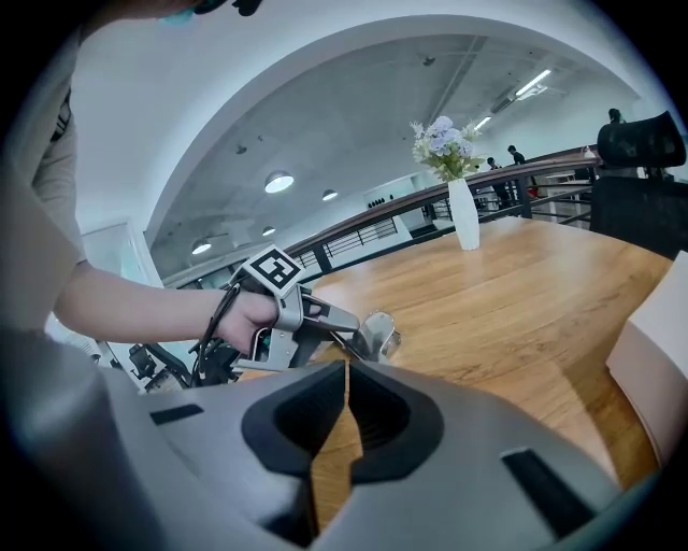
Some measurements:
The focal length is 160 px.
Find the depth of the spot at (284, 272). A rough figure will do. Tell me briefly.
The spot at (284, 272) sits 20 centimetres from the camera.
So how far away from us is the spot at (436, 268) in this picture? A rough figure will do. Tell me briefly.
The spot at (436, 268) appears at a camera distance of 41 centimetres.
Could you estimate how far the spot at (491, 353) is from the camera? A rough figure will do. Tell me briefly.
The distance between the lens and the spot at (491, 353) is 15 centimetres.
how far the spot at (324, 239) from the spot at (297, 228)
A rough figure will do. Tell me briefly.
From the spot at (324, 239) to the spot at (297, 228) it is 522 centimetres.
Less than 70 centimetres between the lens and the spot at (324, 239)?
Nope.
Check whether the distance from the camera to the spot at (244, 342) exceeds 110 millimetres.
Yep.
